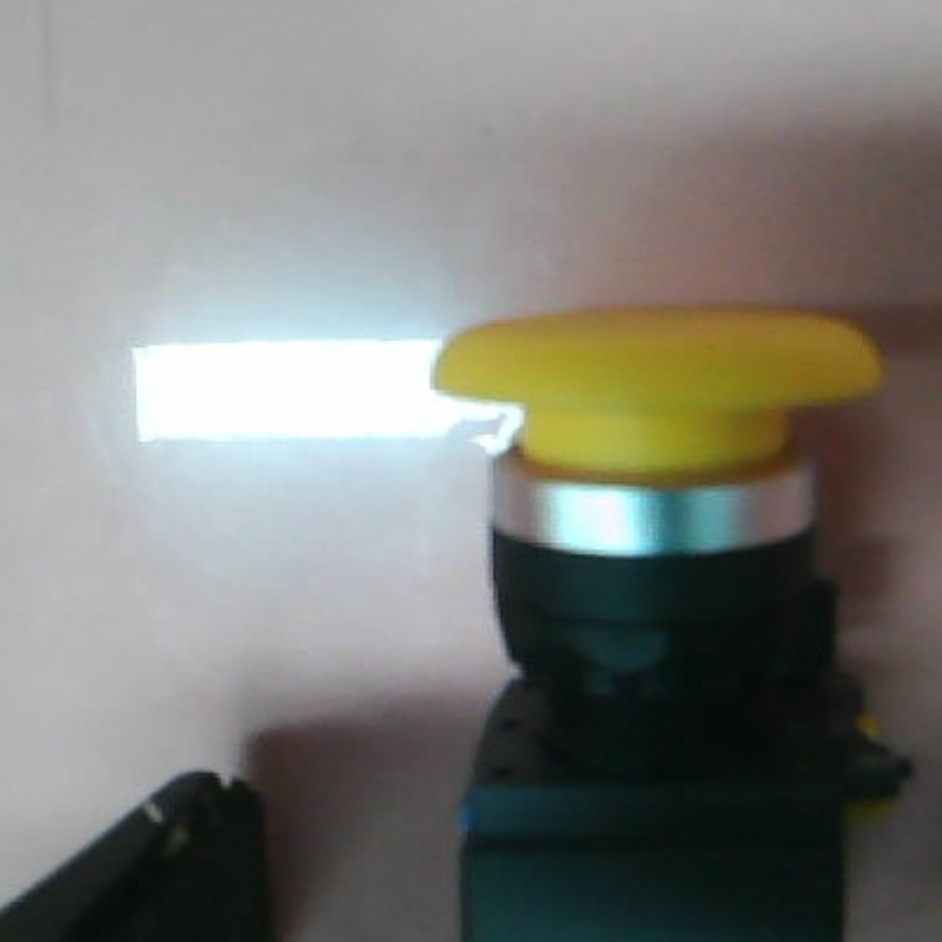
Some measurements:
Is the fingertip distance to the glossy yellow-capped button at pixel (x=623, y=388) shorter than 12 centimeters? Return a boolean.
true
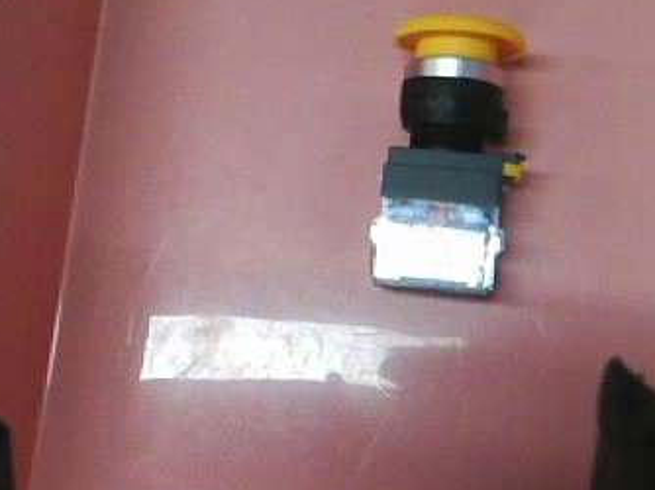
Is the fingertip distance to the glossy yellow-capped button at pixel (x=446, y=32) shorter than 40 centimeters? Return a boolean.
true
